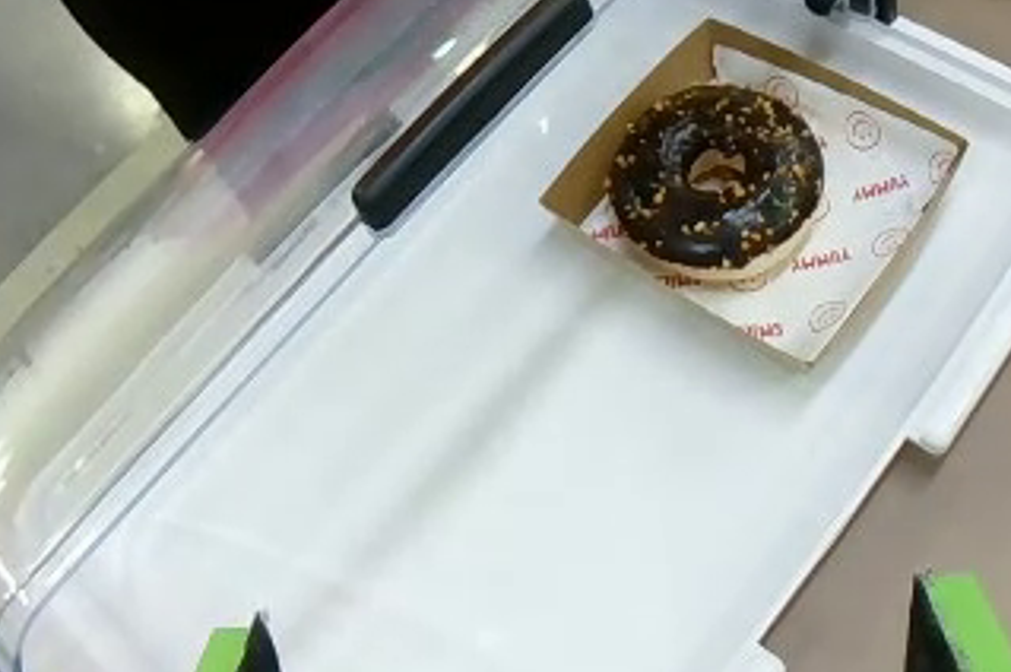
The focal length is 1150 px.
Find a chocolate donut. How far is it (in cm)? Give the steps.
Position in the image: (714, 179)
Opposite edges: (614, 152), (812, 209)
Size in pixels = sqrt((812 - 614)**2 + (209 - 152)**2) = 206 px
True size ~ 9.0 cm
Depth = focal length * true size / size in pixels = 1150 * 9.0 / 206 = 50.2 cm
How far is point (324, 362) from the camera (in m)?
0.51
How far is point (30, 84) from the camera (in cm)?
201.5
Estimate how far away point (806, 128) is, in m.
0.49
